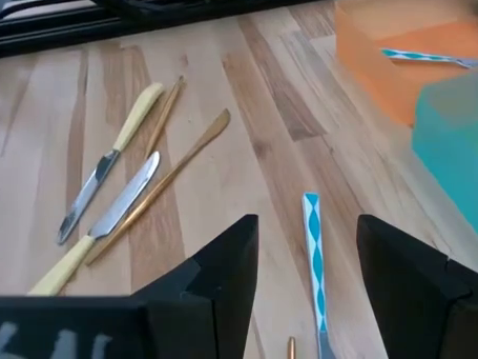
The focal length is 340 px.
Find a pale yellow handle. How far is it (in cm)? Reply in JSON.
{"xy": [149, 95], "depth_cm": 40.8}
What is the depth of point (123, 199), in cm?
32.7
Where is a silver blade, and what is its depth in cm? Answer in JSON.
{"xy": [107, 222], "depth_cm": 31.2}
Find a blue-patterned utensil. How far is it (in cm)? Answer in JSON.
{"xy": [310, 197], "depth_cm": 31.8}
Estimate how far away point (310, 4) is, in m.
0.559
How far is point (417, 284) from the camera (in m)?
0.070
